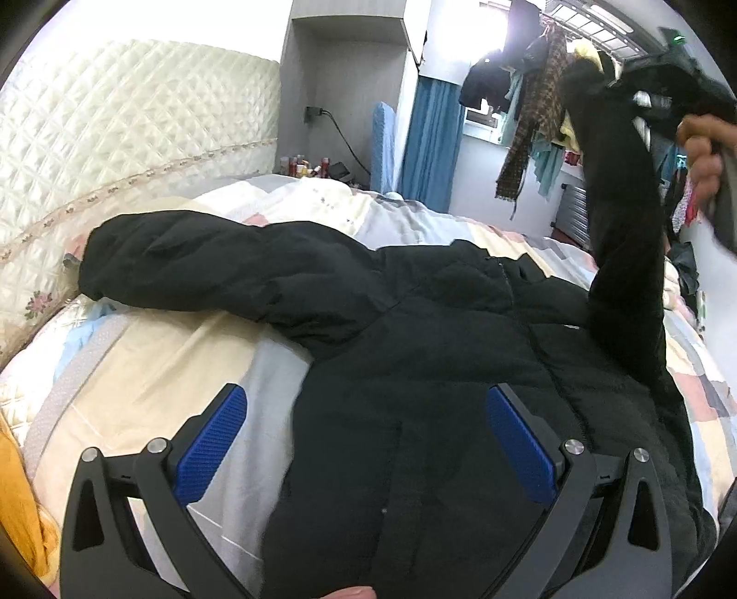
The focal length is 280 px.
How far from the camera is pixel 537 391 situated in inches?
9.69

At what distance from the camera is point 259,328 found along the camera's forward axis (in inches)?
12.18

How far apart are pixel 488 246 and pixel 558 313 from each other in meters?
0.327

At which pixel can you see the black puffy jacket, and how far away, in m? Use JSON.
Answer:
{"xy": [415, 332], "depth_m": 0.313}

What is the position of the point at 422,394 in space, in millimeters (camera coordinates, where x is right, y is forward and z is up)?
(51, 240, -81)

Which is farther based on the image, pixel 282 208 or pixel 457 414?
pixel 282 208

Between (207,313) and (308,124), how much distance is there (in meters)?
1.277

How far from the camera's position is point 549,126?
2.771ft

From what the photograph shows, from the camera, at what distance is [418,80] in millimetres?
1505

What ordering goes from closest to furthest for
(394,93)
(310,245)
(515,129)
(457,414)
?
(457,414)
(310,245)
(394,93)
(515,129)

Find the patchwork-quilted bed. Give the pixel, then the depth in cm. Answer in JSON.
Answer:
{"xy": [152, 387], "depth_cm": 21.4}

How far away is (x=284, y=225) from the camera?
13.60 inches

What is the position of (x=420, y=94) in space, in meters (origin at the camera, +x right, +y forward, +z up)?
(0.396, 1.587, 1.488)

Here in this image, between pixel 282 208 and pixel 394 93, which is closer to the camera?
pixel 282 208

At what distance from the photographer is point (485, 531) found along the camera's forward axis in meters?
0.131

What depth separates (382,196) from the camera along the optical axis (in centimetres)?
97.7

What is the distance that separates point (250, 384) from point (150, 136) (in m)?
0.596

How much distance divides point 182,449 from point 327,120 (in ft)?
4.868

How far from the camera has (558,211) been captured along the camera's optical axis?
1.862 m
